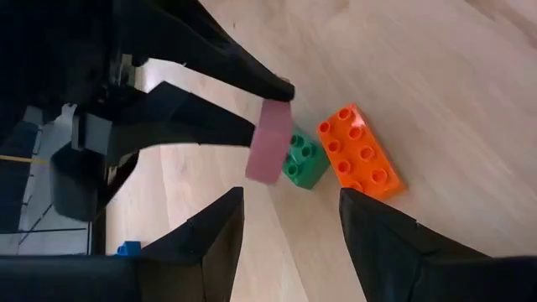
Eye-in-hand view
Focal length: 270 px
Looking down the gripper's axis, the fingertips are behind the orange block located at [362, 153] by 0.060 m.
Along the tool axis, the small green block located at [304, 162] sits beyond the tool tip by 0.083 m.
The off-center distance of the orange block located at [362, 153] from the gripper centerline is 0.045 m to the right.
